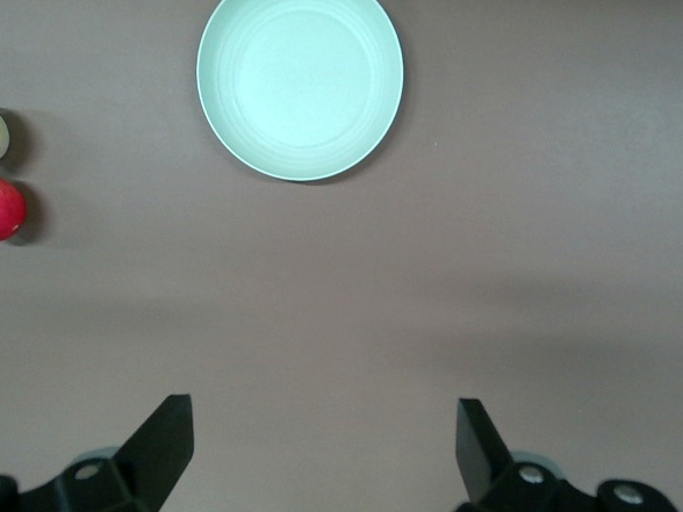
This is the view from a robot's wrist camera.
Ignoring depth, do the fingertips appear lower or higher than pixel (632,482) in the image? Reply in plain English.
In the image, the fingertips appear higher than pixel (632,482).
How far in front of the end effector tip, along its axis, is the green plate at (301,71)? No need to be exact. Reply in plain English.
Roughly 37 cm ahead of the tips.
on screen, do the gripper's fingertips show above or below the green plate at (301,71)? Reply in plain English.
The gripper's fingertips appear below the green plate at (301,71) in the camera image.
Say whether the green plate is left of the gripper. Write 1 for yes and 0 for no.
1
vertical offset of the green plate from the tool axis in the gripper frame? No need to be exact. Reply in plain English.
Move 21 cm up.
